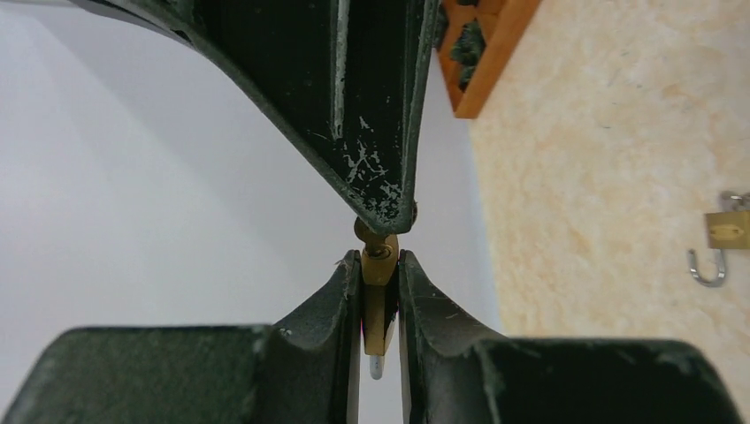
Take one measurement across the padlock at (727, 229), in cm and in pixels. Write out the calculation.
Actual size ≈ 3.0 cm
Edge pixels: (727, 212), (727, 248)
Size in the image = 248 - 212 = 36 px
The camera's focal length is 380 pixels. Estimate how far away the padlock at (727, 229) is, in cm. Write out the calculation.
Distance from the camera = focal length · actual size / size in the image = 380 · 3.0 / 36 = 31.7 cm
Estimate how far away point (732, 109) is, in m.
0.317
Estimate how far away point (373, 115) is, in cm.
11.0
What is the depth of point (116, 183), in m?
0.681
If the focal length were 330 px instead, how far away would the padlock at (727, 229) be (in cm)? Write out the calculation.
Distance from the camera = focal length · actual size / size in the image = 330 · 3.0 / 36 = 27.5 cm
